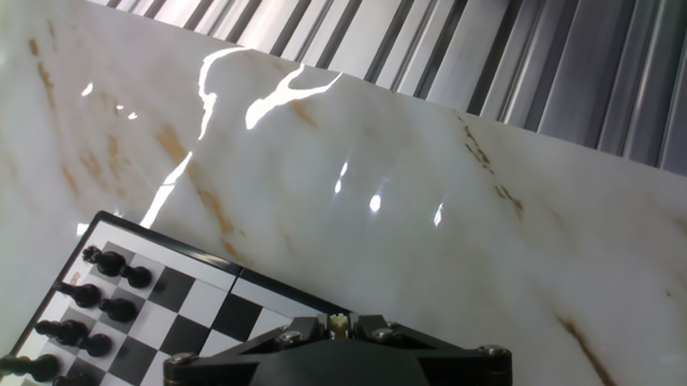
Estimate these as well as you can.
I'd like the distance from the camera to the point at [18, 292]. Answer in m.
0.321 metres
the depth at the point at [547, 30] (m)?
0.363 metres
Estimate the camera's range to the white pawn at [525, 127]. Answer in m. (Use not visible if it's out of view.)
not visible
